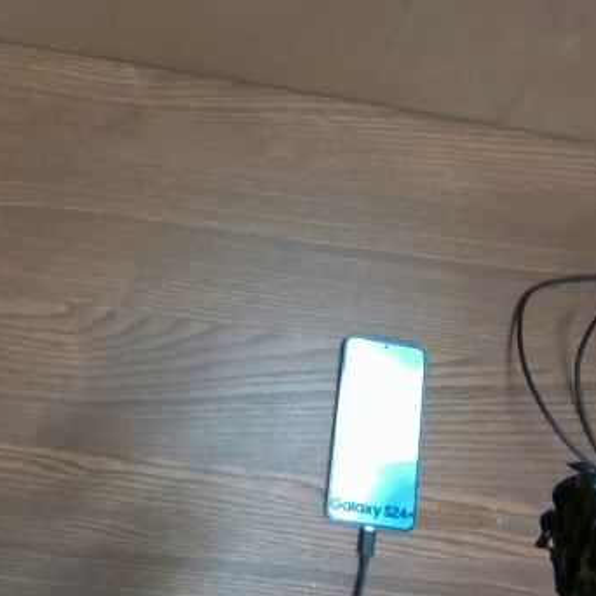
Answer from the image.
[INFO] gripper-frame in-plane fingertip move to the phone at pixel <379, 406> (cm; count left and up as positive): -11.4, -21.5
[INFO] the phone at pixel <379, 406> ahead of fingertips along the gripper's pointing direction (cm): 33.6
